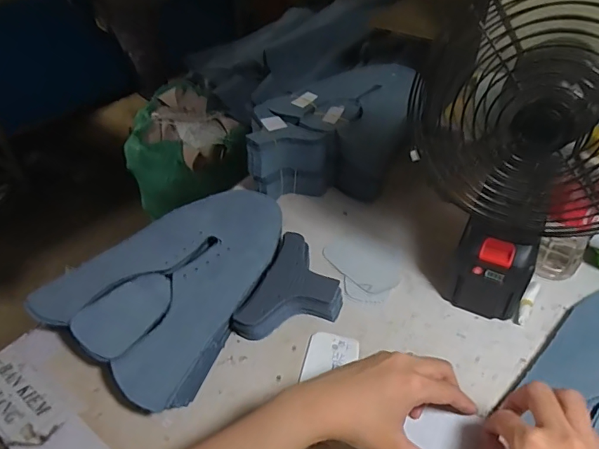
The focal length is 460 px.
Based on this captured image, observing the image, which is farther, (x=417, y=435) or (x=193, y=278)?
(x=193, y=278)

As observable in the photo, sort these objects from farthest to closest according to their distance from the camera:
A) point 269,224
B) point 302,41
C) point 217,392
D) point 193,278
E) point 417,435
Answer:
point 302,41
point 269,224
point 193,278
point 217,392
point 417,435

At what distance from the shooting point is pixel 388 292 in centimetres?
53.3

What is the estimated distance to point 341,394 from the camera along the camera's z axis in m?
0.34

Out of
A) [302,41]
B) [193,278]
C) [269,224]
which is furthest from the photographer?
[302,41]

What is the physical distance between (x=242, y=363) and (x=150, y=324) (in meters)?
0.10

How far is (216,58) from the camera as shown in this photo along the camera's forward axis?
1.41 meters

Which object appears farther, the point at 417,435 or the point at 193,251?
the point at 193,251

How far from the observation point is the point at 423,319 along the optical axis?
50.4 cm

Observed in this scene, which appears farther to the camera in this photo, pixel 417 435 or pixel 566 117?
pixel 417 435

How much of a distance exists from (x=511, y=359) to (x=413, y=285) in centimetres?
13.0

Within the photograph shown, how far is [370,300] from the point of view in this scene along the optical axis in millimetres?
525

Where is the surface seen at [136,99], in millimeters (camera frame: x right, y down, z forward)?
(-833, -636, 2324)

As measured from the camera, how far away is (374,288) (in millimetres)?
537

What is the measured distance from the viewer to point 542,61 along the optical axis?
34.5cm

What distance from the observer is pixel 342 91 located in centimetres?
69.9

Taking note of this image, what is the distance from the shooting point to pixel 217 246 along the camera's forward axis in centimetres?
55.2

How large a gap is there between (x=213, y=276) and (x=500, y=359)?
0.32m

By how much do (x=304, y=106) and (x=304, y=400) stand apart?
1.481ft

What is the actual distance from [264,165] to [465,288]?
0.30 m

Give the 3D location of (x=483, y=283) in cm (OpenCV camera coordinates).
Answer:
(19.1, 6.2, 47.3)

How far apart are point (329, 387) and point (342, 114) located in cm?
41.8

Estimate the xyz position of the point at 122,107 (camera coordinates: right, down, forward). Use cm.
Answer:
(-90.6, -59.8, 232.7)
